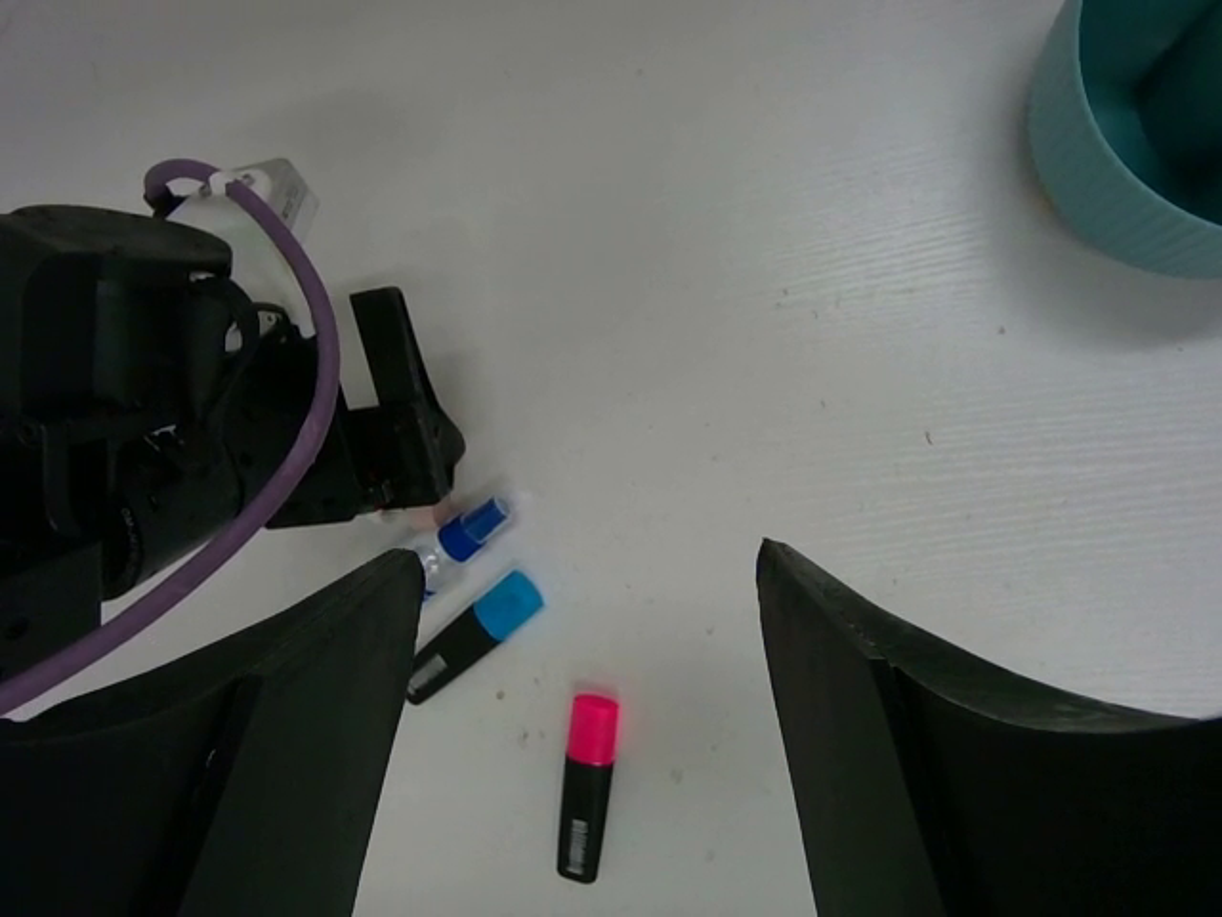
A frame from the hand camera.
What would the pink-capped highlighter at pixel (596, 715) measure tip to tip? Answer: ~106 millimeters
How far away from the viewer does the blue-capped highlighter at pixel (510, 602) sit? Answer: ~414 millimeters
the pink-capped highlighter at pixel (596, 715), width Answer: ~25 millimeters
